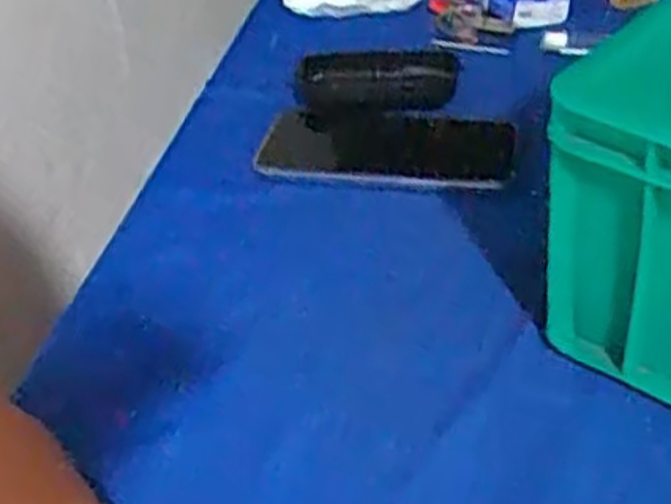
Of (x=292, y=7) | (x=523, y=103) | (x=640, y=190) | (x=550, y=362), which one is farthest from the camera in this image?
(x=292, y=7)

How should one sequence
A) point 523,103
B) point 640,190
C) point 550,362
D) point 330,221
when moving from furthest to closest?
point 523,103 → point 330,221 → point 550,362 → point 640,190

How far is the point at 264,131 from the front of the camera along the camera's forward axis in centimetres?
64.7

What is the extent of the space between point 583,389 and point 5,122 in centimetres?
82.4

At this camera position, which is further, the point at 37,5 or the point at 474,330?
the point at 37,5

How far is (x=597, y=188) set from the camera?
0.421 meters

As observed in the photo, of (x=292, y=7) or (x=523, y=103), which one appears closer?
(x=523, y=103)

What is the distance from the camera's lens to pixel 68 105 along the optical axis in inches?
44.26

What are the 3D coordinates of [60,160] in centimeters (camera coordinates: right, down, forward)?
(-30.5, -10.2, 112.9)

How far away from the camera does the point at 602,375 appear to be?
47.3cm

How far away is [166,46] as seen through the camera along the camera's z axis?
116.2 centimetres

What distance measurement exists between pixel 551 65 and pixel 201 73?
0.593m

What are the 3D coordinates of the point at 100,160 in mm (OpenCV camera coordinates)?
(-263, -103, 1134)

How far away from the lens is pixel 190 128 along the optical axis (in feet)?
2.169

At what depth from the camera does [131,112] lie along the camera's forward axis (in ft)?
3.712

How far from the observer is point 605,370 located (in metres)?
0.474

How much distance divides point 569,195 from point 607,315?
67 millimetres

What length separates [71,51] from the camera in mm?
1116

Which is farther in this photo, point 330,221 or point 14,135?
point 14,135

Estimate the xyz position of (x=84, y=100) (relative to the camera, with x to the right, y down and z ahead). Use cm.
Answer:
(-27.8, -16.8, 112.3)

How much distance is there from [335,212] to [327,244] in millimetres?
19

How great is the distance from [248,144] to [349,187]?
90 millimetres

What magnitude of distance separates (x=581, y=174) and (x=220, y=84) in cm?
32.7
